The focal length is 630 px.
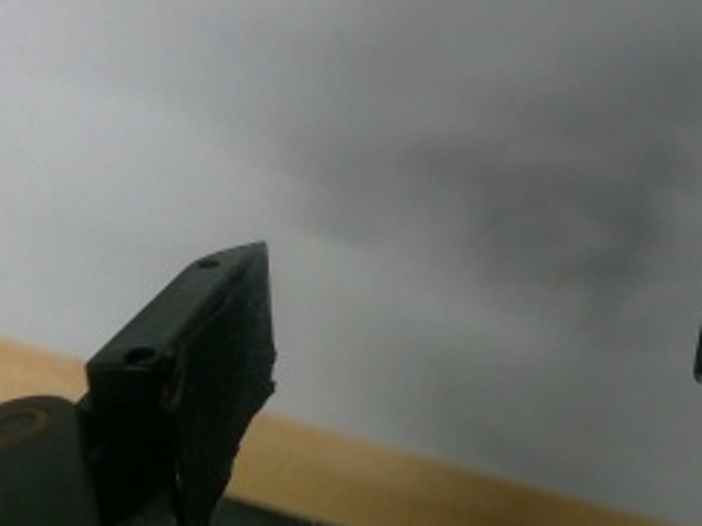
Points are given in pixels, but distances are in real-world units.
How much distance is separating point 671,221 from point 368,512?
0.350ft

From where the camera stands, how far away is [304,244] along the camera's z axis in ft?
0.463

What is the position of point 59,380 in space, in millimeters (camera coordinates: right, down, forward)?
(-75, 30, 171)

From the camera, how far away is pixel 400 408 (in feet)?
0.488

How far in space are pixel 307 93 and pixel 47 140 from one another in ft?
0.203

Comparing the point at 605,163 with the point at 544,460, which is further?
the point at 544,460

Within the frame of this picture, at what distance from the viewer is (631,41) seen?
0.365ft

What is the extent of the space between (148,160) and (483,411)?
0.310ft

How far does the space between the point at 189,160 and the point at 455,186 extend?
58mm

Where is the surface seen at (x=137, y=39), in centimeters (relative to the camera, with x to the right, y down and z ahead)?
(-4.4, -4.7, 13.5)

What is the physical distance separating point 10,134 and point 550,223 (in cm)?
12.2

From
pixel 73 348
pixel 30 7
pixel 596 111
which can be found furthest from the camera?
pixel 73 348

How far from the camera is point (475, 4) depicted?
0.381ft

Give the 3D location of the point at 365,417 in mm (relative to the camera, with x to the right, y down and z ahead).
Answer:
(4, 37, 152)

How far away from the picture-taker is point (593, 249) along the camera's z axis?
125 mm

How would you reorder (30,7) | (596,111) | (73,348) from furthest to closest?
(73,348)
(30,7)
(596,111)

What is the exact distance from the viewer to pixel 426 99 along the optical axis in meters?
0.124

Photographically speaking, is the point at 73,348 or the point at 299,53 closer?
the point at 299,53

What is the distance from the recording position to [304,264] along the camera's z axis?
14.3 cm

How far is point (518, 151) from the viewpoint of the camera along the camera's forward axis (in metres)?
0.123

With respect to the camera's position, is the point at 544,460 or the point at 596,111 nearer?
the point at 596,111

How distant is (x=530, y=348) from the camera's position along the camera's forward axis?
13.6 centimetres

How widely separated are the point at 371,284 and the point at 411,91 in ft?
0.141
